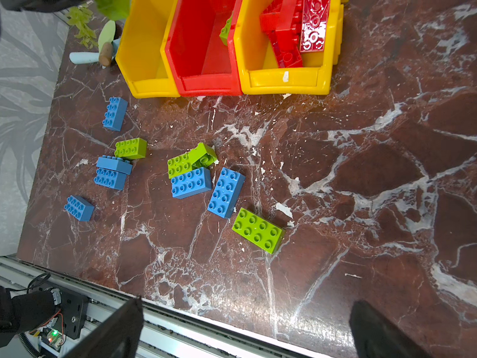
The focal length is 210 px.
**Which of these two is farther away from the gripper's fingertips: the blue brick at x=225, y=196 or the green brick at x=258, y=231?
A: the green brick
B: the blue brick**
B

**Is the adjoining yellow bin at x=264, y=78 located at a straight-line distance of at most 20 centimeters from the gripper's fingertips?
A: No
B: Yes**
A

